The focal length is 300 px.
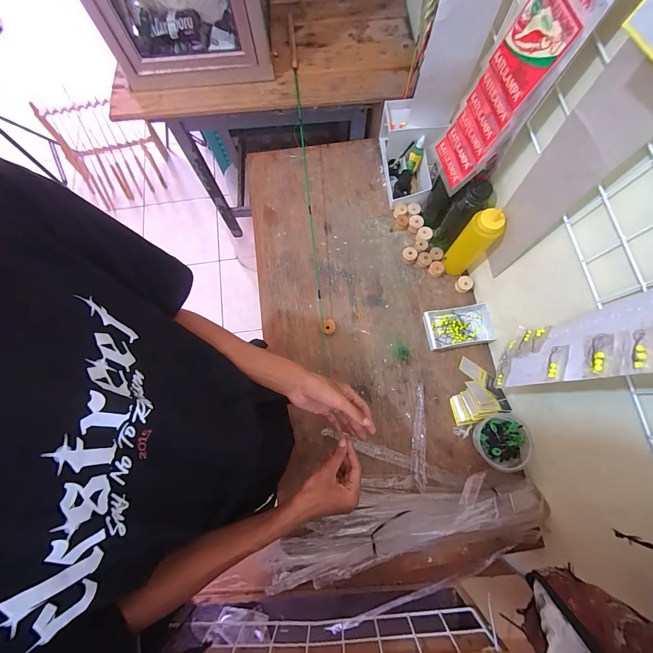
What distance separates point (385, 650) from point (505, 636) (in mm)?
194

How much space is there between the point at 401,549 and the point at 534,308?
1.585 ft

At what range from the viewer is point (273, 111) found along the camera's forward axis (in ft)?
2.424

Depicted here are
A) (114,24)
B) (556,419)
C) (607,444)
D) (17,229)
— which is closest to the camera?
(17,229)

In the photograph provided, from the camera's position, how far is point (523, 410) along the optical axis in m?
0.572

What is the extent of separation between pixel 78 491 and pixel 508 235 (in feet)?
2.245

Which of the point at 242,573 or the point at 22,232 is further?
the point at 242,573

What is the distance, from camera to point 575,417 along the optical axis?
46.4 centimetres

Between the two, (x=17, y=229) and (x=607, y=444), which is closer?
(x=17, y=229)

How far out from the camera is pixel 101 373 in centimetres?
23.0

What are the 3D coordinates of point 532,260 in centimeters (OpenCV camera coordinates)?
(35.4, -11.4, 50.9)

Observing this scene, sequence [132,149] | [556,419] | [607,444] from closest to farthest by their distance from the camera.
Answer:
[607,444]
[556,419]
[132,149]

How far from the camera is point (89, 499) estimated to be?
0.682 ft

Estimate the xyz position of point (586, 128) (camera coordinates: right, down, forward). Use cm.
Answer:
(31.1, -23.7, 35.4)

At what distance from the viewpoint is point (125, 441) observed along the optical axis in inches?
9.31

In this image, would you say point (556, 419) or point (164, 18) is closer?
point (556, 419)

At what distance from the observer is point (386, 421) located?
2.039 feet

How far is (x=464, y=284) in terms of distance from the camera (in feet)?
2.207

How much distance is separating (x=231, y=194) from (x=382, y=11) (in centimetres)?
98.7

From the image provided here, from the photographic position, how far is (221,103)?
28.83 inches

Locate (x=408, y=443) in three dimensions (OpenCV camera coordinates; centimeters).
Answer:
(16.7, 24.0, 60.4)

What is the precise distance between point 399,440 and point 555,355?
32.6cm

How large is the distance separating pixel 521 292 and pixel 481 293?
0.113 metres
